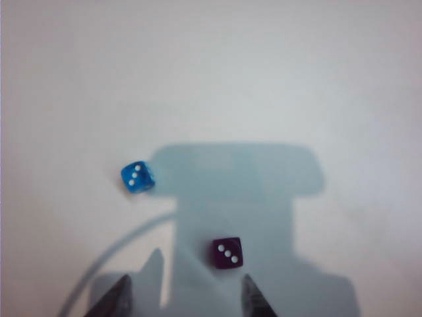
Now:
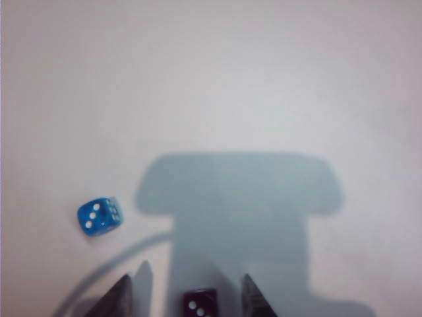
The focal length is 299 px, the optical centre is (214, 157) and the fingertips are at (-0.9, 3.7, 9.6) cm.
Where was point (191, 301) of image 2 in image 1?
[220, 245]
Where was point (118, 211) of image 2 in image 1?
[153, 173]
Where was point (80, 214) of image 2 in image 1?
[124, 173]
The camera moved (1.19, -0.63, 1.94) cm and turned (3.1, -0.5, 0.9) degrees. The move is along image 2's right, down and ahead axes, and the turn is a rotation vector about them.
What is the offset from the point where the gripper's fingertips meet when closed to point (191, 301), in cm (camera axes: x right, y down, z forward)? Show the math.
In image 1: (220, 245)
Lens distortion: small
Without the rotation = (220, 245) rotated by (-3.1, 0.5, -0.9) degrees = (224, 263)
Shift in y = 263 - 301 = -38 px
Pixels from centre = 263 - 157 = 106 px
Depth = (focal length * move down - pixels from centre * move ahead) / shift = (299 * (-0.63) - 106 * 1.94) / (-38) = (-188.37 - 205.64) / (-38) = -394.01 / (-38) = 10.4 cm
Right of the camera = (x - centre x) * depth / focal length = (191 - 214) * 10.4 / 299 = -0.8 cm
Down from the camera = (y - centre y) * depth / focal length = (301 - 157) * 10.4 / 299 = 5.0 cm
Offset = (right, down, depth) - fingertips = (-0.8, 5.0, 10.4) - (-0.9, 3.7, 9.6) = (0.1, 1.3, 0.8) cm
Between the fingers? maybe
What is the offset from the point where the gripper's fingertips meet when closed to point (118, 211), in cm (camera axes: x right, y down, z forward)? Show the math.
In image 1: (153, 173)
Lens distortion: small
Without the rotation = (153, 173) rotated by (-3.1, 0.5, -0.9) degrees = (156, 190)
Shift in x = 156 - 118 = 38 px
Pixels from centre = 156 - 214 = -58 px
Depth = (focal length * move right - pixels from centre * move ahead) / shift = (299 * 1.19 - (-58) * 1.94) / 38 = (355.81 - (-112.52)) / 38 = 468.33 / 38 = 12.3 cm
Right of the camera = (x - centre x) * depth / focal length = (118 - 214) * 12.3 / 299 = -3.9 cm
Down from the camera = (y - centre y) * depth / focal length = (211 - 157) * 12.3 / 299 = 2.2 cm
Offset = (right, down, depth) - fingertips = (-3.9, 2.2, 12.3) - (-0.9, 3.7, 9.6) = (-3.0, -1.5, 2.7) cm
Between the fingers? no
